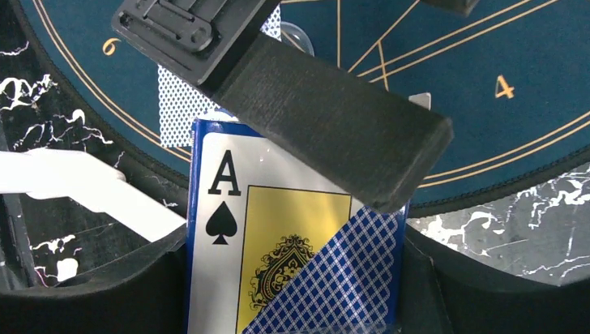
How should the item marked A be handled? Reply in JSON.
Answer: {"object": "card box", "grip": "by its two sides", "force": "gentle", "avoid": "crushing it"}
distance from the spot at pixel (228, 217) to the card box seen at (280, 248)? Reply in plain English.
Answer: My estimate is 1.7 cm.
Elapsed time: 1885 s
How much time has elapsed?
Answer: 1885 s
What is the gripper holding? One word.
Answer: Box
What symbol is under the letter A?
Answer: A black spade
